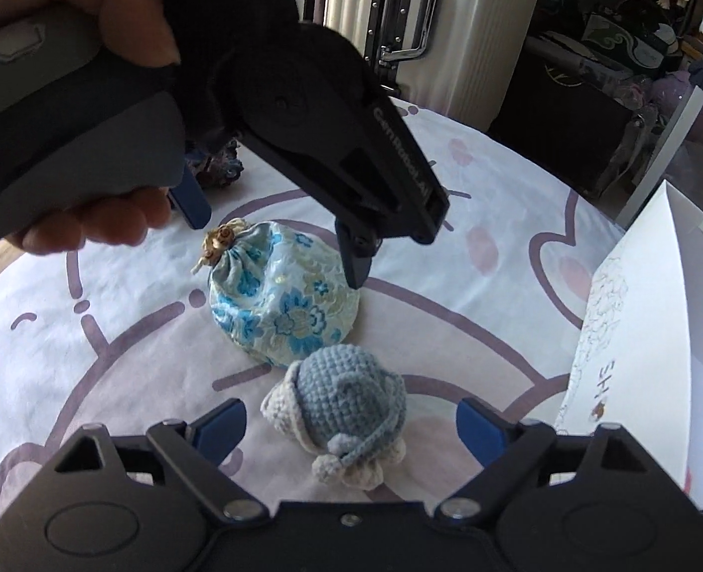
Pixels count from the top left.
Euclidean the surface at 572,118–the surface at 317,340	0.711 metres
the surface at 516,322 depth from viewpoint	0.240 metres
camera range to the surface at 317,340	0.197 metres
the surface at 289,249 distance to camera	0.215 metres
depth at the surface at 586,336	0.223 metres
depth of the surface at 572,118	0.594 metres
